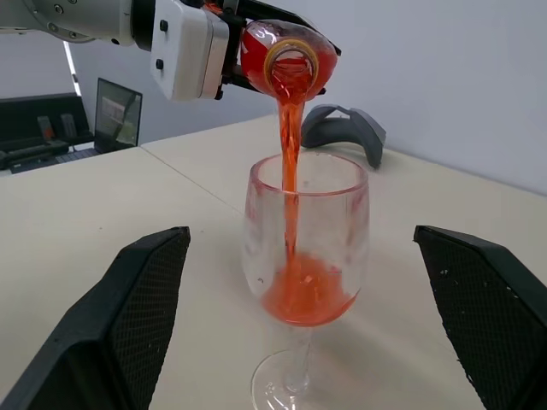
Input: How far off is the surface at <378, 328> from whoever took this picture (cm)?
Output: The depth is 29.0 cm.
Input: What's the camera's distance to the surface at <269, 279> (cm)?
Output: The depth is 16.4 cm.
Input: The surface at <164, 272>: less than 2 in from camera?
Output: No
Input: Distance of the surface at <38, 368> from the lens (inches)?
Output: It's about 2.1 in away.
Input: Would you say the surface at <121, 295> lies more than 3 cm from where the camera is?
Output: Yes
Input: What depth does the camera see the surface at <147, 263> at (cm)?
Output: The depth is 7.2 cm.
